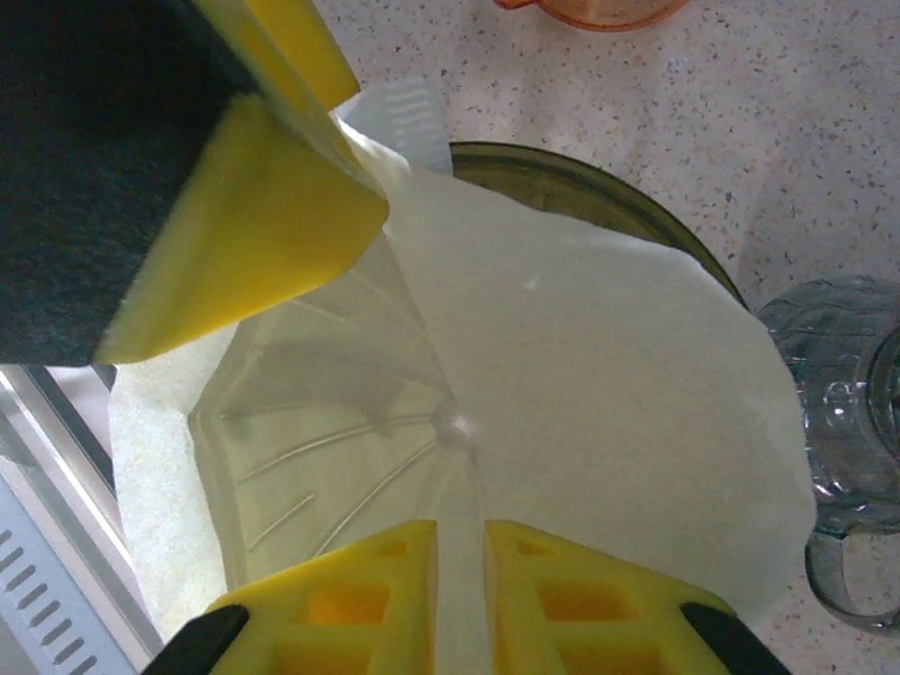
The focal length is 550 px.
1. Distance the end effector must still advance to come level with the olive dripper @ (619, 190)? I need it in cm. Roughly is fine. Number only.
3
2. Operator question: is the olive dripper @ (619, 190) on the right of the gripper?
yes
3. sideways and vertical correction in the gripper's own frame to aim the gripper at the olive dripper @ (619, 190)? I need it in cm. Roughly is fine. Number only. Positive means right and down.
3, -5
